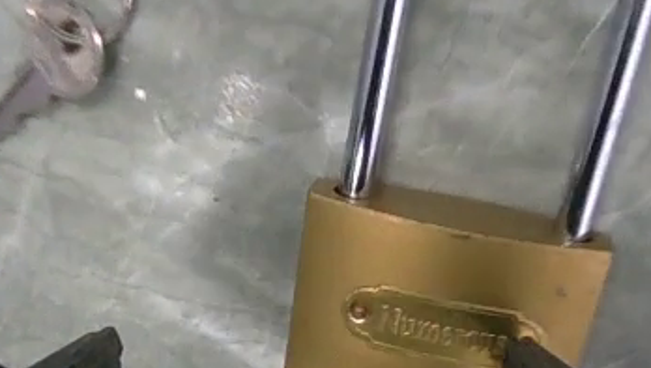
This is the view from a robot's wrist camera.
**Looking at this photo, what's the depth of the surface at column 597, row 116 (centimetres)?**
14.7

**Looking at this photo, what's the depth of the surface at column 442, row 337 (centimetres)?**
15.1

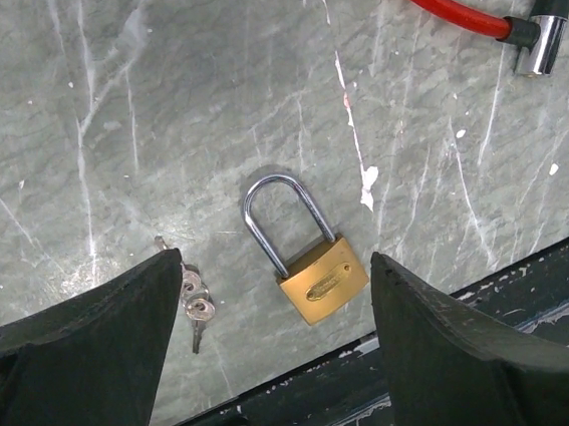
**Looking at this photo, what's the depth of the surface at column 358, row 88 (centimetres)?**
28.7

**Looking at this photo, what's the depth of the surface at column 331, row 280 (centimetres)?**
30.8

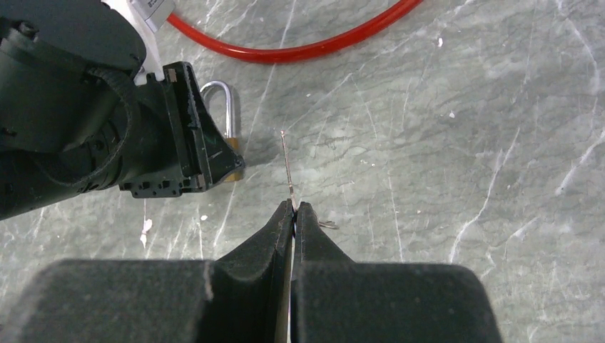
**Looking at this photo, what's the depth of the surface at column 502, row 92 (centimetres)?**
25.5

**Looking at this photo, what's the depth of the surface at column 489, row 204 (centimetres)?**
24.9

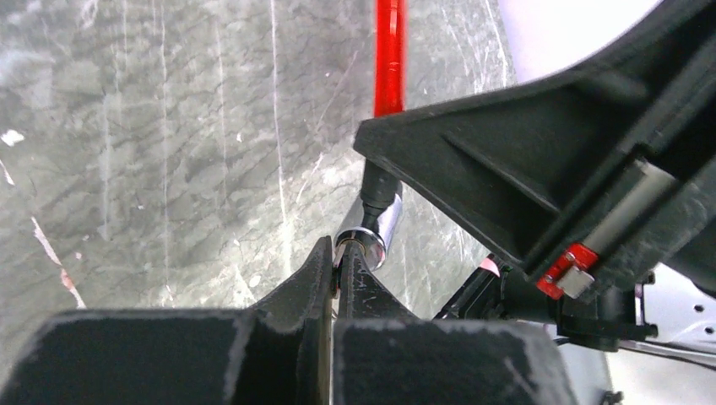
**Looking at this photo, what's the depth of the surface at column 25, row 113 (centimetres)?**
16.8

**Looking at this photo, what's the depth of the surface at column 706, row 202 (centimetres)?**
9.1

